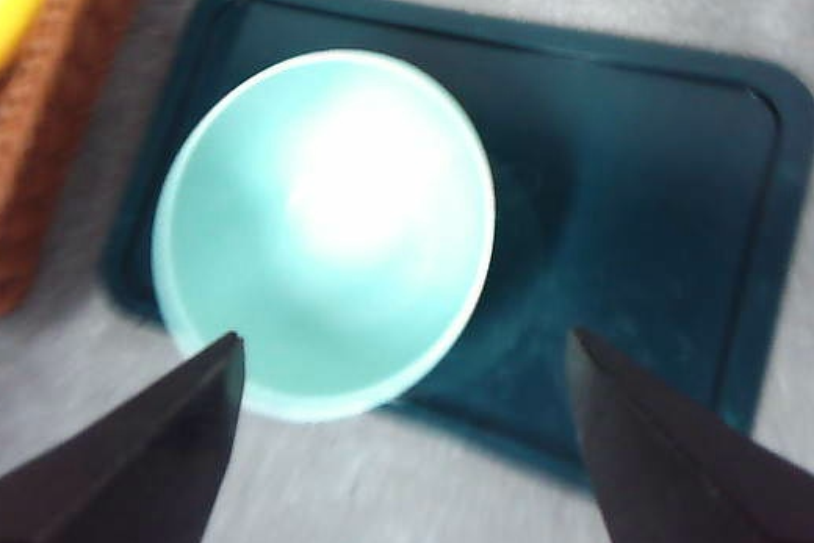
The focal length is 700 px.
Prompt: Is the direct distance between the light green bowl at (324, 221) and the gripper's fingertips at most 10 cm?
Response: No.

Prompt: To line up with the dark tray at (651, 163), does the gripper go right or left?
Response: Right.

